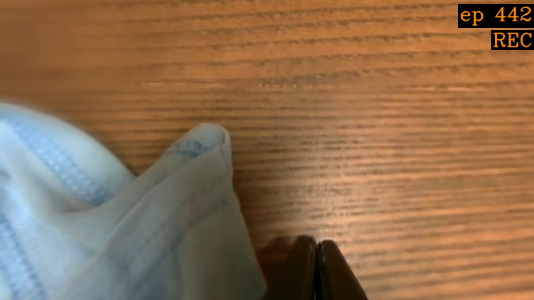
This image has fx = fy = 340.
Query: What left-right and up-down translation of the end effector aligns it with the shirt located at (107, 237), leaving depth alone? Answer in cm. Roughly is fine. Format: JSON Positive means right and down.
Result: {"right_cm": -6, "down_cm": 0}
